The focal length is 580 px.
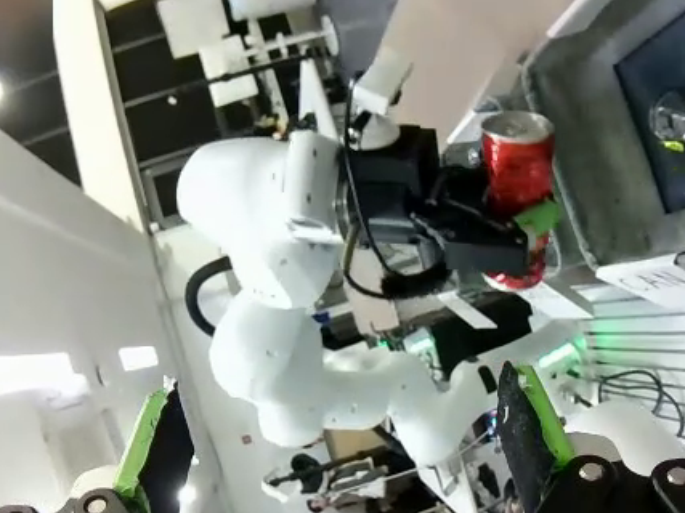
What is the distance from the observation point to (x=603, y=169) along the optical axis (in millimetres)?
559

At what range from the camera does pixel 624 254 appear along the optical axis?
557mm

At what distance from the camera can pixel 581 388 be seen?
3.102ft

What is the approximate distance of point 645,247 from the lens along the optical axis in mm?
546

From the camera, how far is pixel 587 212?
1.812 feet

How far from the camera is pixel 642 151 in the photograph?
1.737 feet

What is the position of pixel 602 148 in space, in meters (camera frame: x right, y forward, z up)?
(0.269, 0.558, 0.111)

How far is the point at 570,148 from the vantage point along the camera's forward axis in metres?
0.56

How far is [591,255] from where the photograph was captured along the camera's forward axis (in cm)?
54.2

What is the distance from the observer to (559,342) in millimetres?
963
